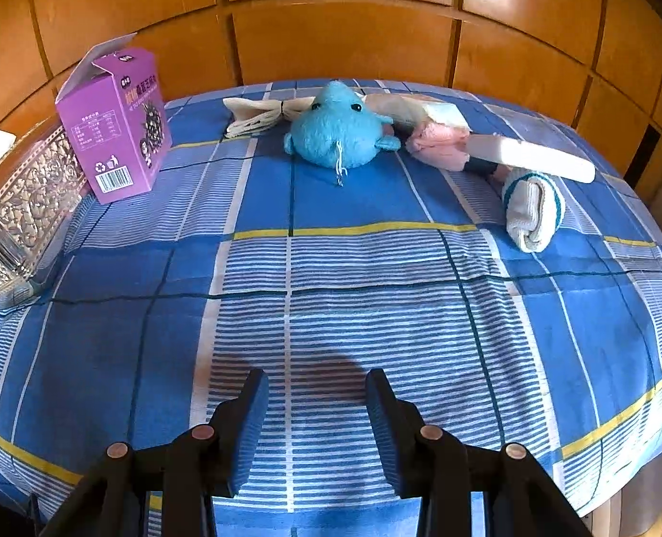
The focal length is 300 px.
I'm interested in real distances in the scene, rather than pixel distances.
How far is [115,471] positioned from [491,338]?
0.541ft

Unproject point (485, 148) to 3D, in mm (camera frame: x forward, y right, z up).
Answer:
(167, 104, 83)

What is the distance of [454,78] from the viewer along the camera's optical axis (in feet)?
1.425

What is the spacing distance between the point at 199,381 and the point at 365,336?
8.1 cm

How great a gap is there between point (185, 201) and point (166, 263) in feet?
0.221

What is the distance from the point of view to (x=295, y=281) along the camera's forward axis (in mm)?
156

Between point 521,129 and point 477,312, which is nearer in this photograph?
point 477,312

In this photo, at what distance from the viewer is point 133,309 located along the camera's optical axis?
5.53 inches

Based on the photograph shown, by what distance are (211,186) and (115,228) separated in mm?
87

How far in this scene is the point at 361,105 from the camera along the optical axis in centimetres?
20.3

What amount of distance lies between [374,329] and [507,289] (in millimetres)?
89

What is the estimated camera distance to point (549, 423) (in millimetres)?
103

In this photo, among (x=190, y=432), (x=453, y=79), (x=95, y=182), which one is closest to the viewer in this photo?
(x=190, y=432)

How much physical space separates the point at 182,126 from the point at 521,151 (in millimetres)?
360

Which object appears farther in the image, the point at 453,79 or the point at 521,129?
the point at 453,79

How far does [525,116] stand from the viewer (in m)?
0.390

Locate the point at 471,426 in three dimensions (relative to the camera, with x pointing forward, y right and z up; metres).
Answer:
(0.106, 0.064, -0.069)

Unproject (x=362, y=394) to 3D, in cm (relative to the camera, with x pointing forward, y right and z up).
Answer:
(11.8, 1.4, -5.4)

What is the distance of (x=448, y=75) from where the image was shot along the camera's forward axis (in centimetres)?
43.2

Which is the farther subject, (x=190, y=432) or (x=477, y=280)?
(x=477, y=280)

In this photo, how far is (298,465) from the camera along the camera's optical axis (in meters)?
0.098

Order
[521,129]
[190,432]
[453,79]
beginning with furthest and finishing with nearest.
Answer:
[453,79]
[521,129]
[190,432]

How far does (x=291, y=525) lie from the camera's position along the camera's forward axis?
81 millimetres
